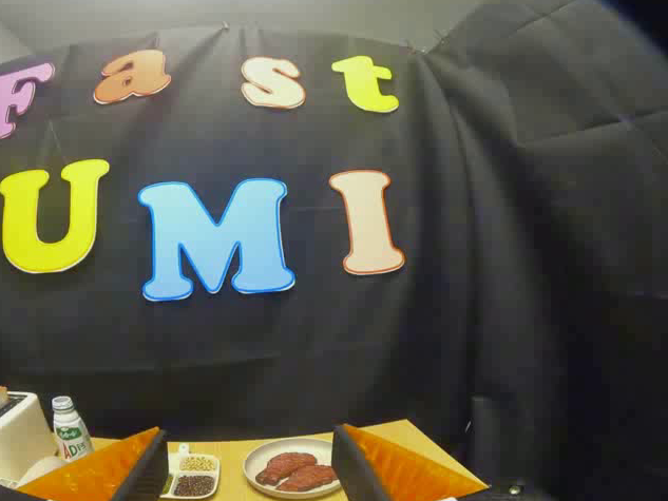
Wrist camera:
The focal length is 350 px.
1. Checking: how far is the bottle located at (70,428) from the toaster located at (2,431)?
[1] 12.2 centimetres [2] 19.2 centimetres
1
2. In terms of depth, which comes first from the camera: the toaster located at (2,431) or the spot at pixel (381,201)?
[1] the toaster located at (2,431) [2] the spot at pixel (381,201)
1
3. Can you measure the spot at pixel (298,111) to the spot at pixel (35,422)?
[1] 54.0 centimetres [2] 100.1 centimetres
2
4. Next, the distance between the spot at pixel (421,215) and the spot at pixel (79,346).
[1] 42.4 centimetres [2] 19.7 centimetres [3] 91.0 centimetres [4] 9.2 centimetres
3
5. how far the spot at pixel (191,91) from the spot at pixel (73,339)
[1] 163.0 centimetres [2] 34.8 centimetres [3] 75.3 centimetres [4] 352.5 centimetres
3
